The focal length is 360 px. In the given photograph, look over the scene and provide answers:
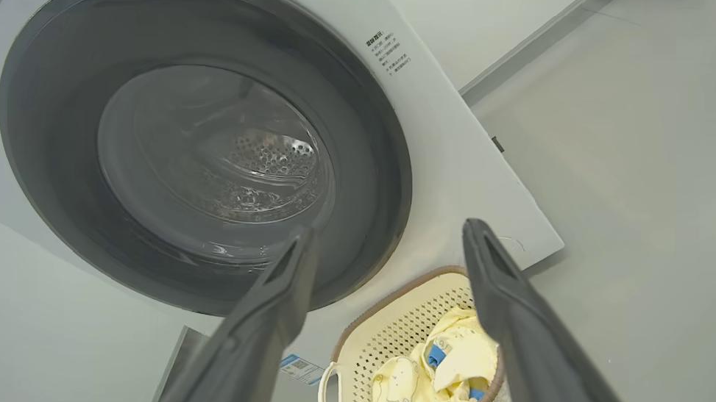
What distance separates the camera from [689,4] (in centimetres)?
69.5

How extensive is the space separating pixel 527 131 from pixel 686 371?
575mm

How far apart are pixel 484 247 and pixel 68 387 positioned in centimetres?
130.2

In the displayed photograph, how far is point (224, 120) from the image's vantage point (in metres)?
0.47

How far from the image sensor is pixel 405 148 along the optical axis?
0.40 m

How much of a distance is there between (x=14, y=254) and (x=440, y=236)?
1.22 meters

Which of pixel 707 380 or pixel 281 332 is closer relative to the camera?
pixel 281 332

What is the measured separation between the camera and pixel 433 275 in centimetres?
56.2

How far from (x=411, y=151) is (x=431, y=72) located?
99 millimetres

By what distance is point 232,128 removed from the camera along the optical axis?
1.584 ft

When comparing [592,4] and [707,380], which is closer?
[707,380]

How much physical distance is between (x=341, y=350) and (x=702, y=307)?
1.624ft

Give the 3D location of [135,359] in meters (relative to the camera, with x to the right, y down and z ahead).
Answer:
(-0.670, 0.481, 1.179)

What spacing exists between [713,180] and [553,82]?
0.48m

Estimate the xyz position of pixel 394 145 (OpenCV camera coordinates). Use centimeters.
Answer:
(4.0, -6.1, 39.5)

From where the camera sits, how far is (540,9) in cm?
91.7

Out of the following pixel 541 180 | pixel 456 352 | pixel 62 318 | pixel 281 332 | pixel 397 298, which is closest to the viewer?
pixel 281 332

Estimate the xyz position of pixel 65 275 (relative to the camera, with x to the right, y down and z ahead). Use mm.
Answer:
(-871, 223, 1161)

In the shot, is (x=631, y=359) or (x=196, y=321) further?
(x=196, y=321)

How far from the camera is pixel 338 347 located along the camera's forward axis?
609 mm

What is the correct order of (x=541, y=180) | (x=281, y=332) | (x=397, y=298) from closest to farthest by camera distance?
(x=281, y=332) → (x=397, y=298) → (x=541, y=180)

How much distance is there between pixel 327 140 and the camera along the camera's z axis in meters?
0.42

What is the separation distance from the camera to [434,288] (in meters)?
0.57
